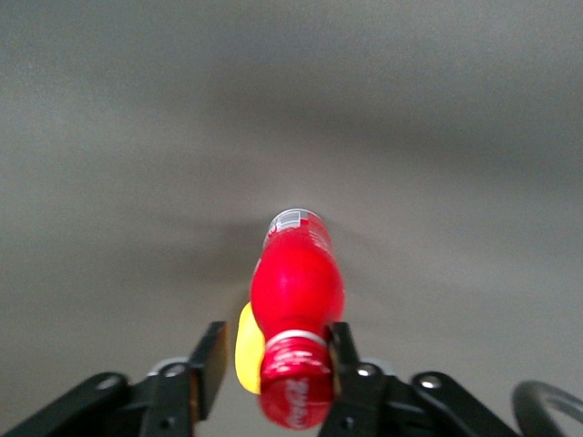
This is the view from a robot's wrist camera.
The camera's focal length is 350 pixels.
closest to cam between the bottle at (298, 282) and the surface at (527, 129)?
The bottle at (298, 282) is in front.

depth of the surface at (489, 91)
10.8 in, roughly.

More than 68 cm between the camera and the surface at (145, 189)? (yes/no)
No

